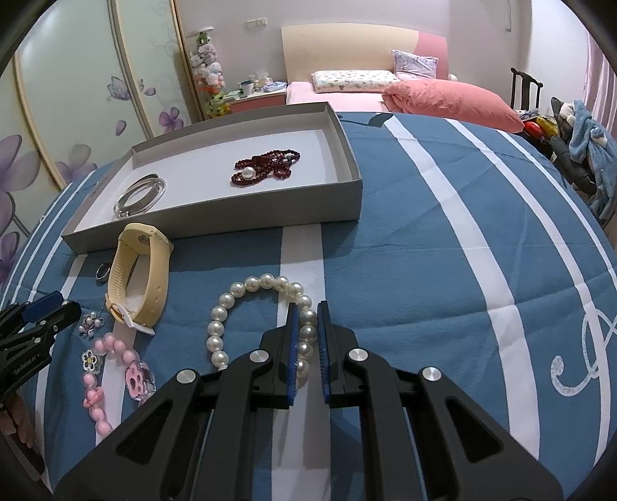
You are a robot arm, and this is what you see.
Find the depth of the point at column 263, row 446. Roughly is fine. Write numbers in words.
=> nine centimetres
Find the depth of the point at column 220, row 121. Roughly is fine. Write numbers in words.
=> twenty-nine centimetres
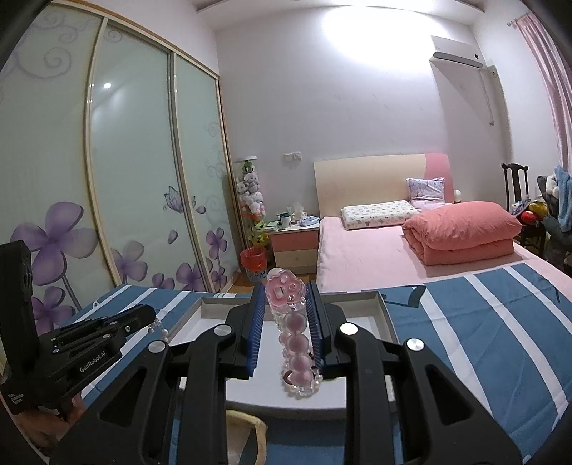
Find the depth of the point at column 166, row 203. Roughly is fine. Write numbers in words.
=> one hundred thirty-five centimetres
Find the depth of the point at column 294, row 177. Roughly is fine. Write numbers in words.
=> two hundred twenty-three centimetres
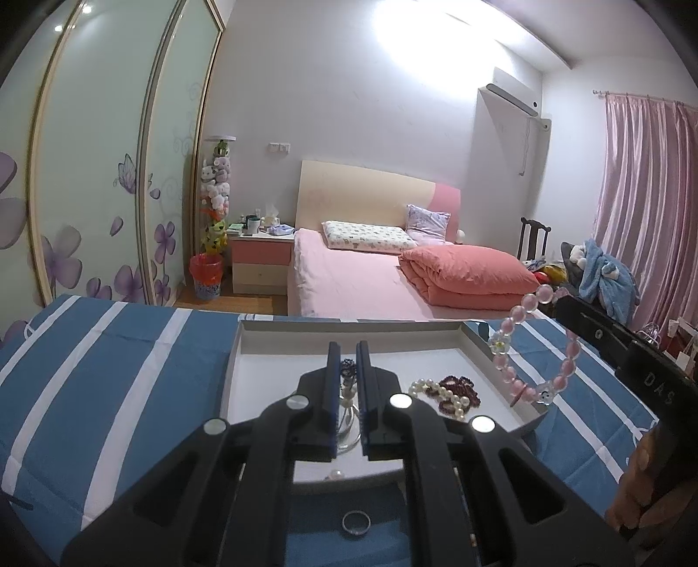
Find the depth of the point at column 304, row 113. Roughly is fine. Write numbers in words.
=> one hundred eighty-two centimetres
Find the depth of the point at column 345, row 220. Roughly is fine. Write numbers in words.
=> two hundred eighteen centimetres
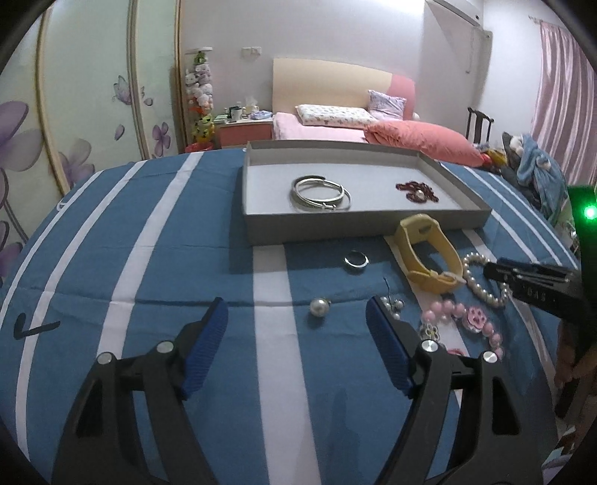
Find the depth of the point at column 141, row 135. Roughly is fine. Write numbers in words.
=> one hundred twelve centimetres
Find the depth of the point at column 300, row 209. Roughly is fine. Write numbers in words.
=> twenty-five centimetres
